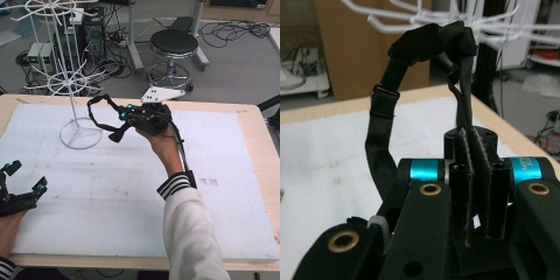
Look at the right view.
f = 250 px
Q: What is the distance between the camera and the spot at (362, 235)?
A: 56 millimetres
Q: Roughly how far is the spot at (362, 235) from the spot at (553, 108) in the actual scene?
A: 2260 millimetres
Q: Which is farther from the spot the photo was taken from, the spot at (553, 108) or the spot at (314, 107)?
A: The spot at (553, 108)
Q: Less than 900 millimetres between the lens and the spot at (318, 66)?
A: No
